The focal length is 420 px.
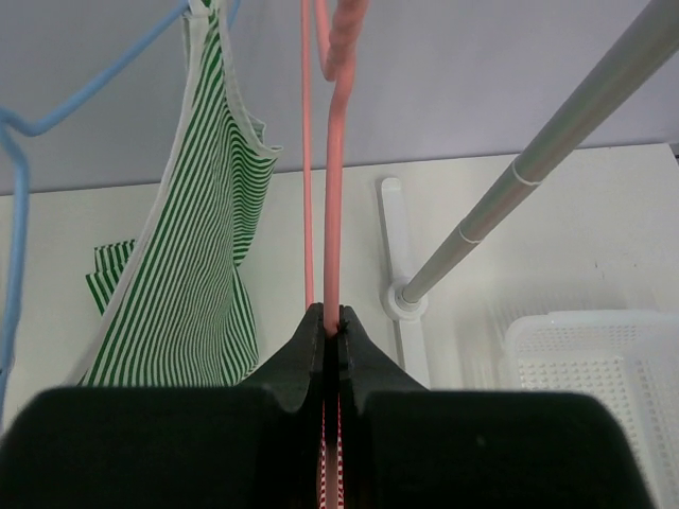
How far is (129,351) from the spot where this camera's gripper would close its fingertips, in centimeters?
13.6

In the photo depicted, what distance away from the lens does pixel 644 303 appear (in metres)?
0.61

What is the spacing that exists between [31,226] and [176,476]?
650 millimetres

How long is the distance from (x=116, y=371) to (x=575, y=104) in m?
0.26

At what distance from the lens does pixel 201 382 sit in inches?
13.67

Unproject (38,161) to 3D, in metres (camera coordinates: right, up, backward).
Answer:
(-0.371, 0.119, -0.501)

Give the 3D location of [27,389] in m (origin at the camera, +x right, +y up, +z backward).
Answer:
(-0.370, -0.155, -0.482)

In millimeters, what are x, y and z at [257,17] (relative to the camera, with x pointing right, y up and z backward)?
(-74, 214, -363)

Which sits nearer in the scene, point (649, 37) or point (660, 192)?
point (649, 37)

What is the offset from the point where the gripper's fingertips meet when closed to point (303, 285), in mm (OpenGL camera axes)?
(-48, -18, -413)

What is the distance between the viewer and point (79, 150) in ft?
1.61

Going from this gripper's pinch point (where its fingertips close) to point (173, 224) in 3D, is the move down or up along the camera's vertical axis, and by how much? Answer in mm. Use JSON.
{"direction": "up", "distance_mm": 40}

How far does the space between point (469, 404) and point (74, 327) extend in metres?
0.59

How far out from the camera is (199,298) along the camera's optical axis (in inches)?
13.06

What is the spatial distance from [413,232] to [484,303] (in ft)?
0.47

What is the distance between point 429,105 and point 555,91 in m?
0.17

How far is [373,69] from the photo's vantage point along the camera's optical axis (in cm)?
44.6

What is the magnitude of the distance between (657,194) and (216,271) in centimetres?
72.1

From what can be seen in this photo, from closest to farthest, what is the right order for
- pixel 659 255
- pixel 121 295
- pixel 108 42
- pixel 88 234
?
pixel 121 295 → pixel 108 42 → pixel 88 234 → pixel 659 255

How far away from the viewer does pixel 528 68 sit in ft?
1.59

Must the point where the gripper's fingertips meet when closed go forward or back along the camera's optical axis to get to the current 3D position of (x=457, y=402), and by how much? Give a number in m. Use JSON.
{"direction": "back", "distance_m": 0.111}

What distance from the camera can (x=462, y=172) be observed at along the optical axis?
65.1 cm

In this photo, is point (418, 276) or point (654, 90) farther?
point (654, 90)

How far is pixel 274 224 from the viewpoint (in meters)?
0.59

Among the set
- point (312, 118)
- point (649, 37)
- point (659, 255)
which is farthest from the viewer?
point (659, 255)

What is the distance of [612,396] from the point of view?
0.56m

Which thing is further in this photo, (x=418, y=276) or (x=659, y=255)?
(x=659, y=255)
